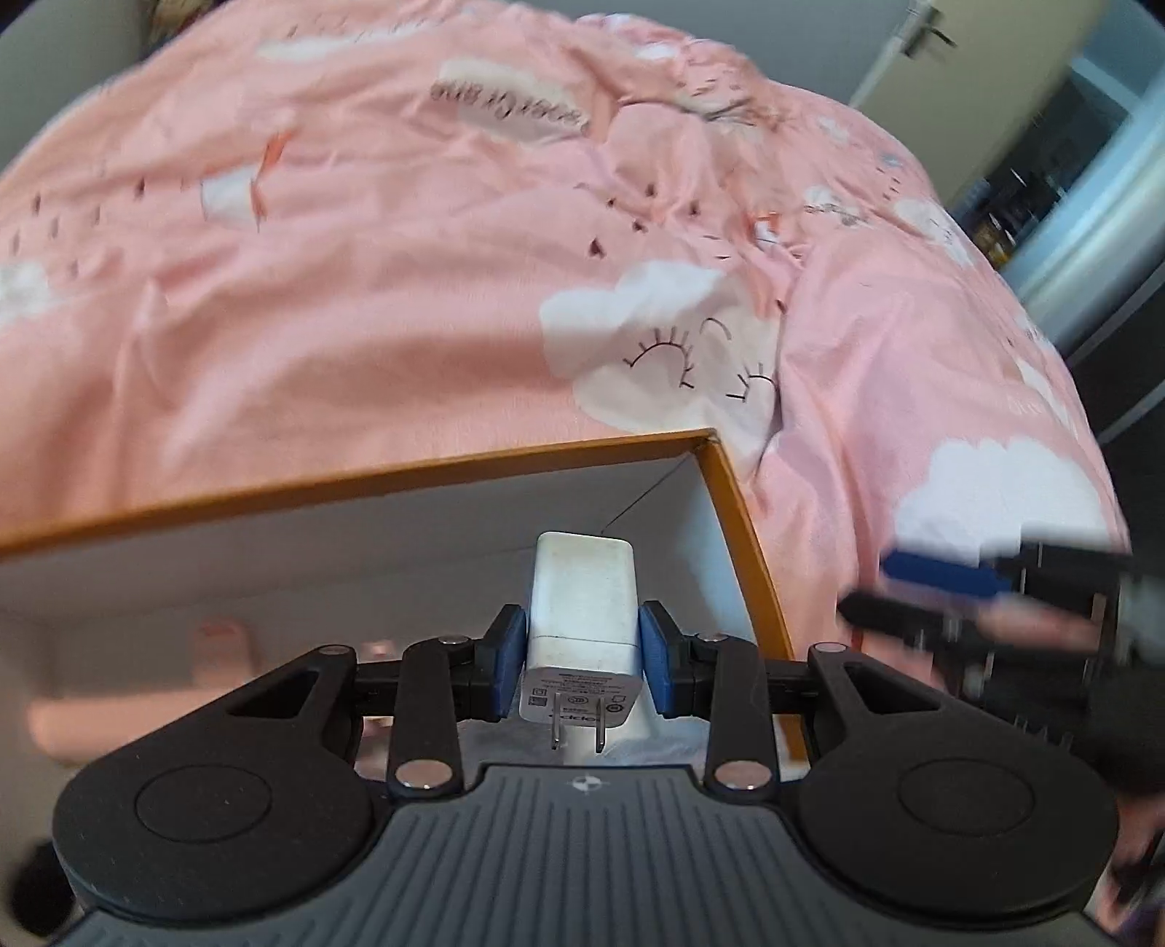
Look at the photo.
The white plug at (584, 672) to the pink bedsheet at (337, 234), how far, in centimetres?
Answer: 27.6cm
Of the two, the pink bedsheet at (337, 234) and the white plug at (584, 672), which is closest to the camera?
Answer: the white plug
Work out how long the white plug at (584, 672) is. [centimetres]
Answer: 5.3cm
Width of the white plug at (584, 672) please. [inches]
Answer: 1.1in
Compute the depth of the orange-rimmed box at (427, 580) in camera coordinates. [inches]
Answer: 9.1in
